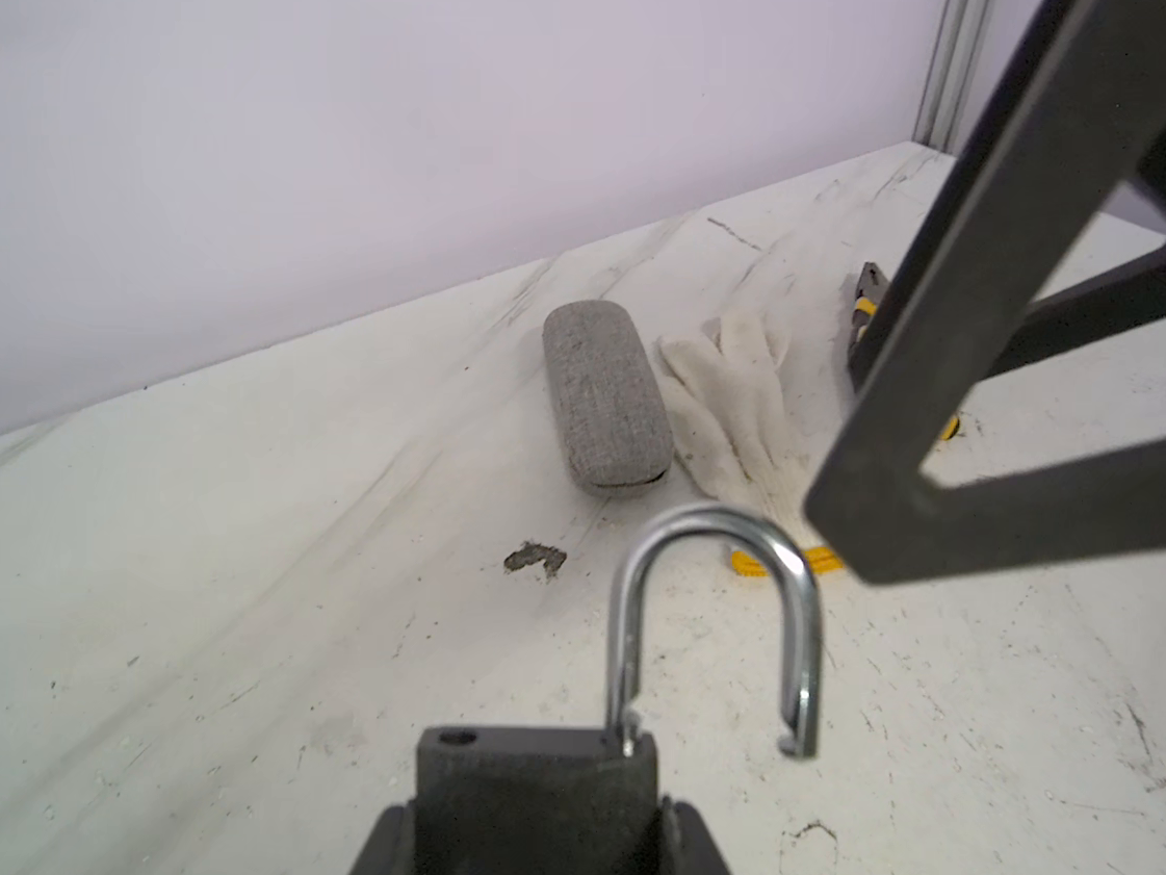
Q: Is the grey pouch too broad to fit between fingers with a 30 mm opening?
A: yes
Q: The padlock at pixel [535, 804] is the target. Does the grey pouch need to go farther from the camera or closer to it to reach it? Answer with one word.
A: closer
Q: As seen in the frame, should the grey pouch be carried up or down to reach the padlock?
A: down
